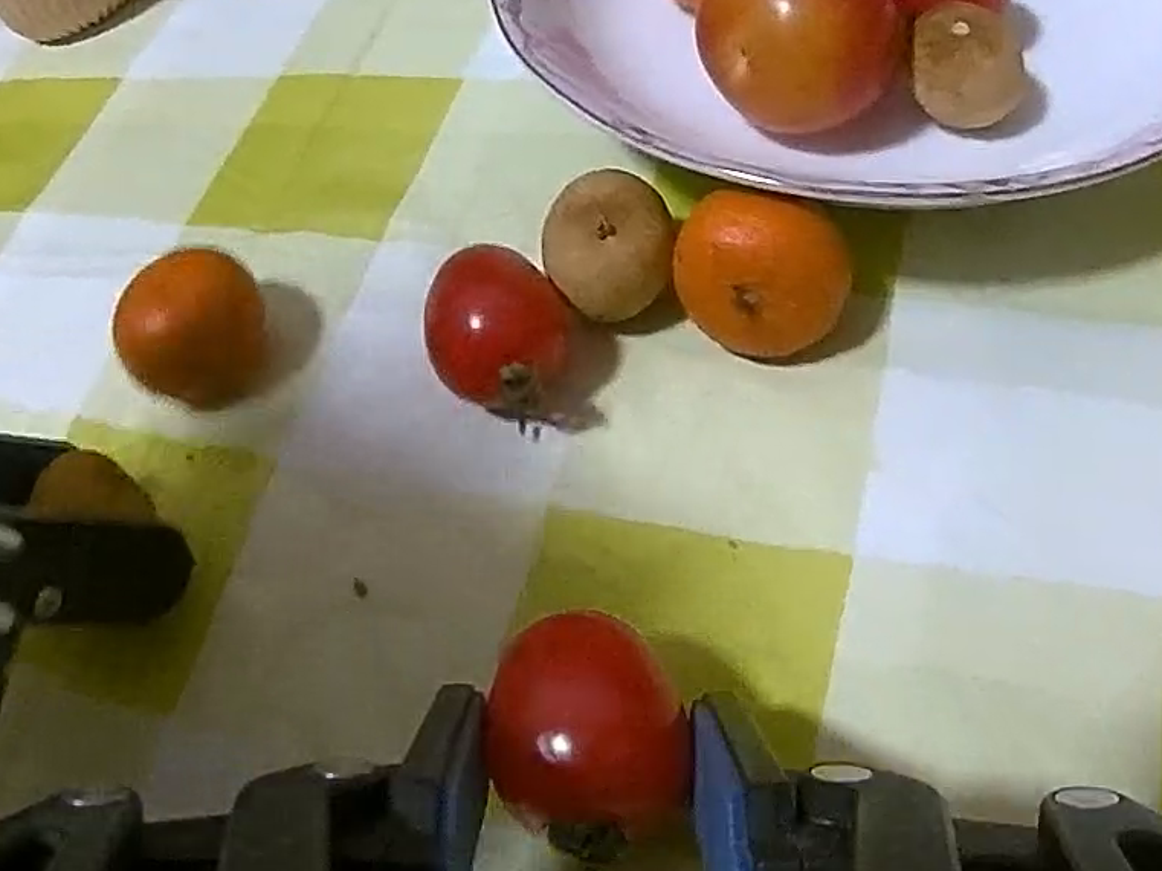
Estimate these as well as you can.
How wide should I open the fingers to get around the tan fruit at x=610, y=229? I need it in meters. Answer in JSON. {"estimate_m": 0.026}
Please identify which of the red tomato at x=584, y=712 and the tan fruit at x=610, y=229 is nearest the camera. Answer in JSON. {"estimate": "red tomato"}
